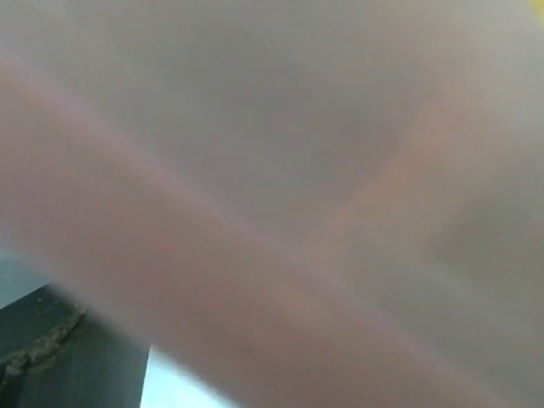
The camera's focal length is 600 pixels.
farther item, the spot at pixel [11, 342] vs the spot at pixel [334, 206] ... the spot at pixel [334, 206]
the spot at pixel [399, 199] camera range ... 0.184 meters
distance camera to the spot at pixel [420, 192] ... 0.183 meters
